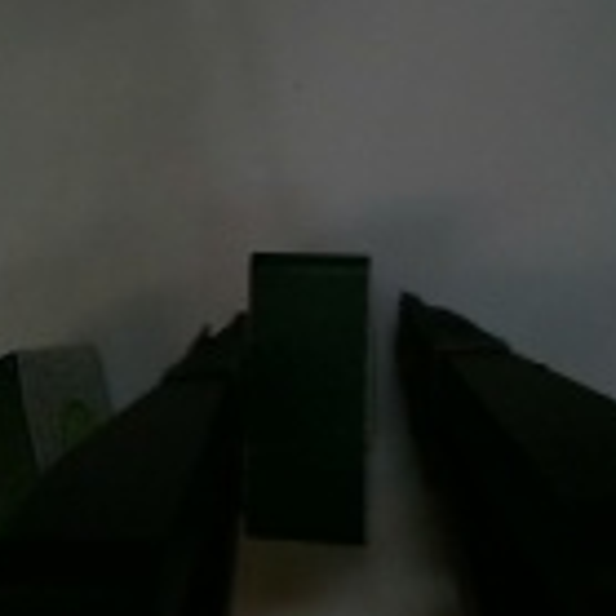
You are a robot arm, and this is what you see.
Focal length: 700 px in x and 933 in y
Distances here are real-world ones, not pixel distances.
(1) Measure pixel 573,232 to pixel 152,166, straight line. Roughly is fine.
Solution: 0.09 m
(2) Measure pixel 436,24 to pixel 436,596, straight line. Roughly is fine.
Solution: 0.09 m
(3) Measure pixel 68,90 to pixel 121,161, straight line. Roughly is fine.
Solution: 0.02 m
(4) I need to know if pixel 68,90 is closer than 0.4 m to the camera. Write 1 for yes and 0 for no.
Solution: 1
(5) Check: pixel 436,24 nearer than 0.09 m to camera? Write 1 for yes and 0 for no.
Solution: 0
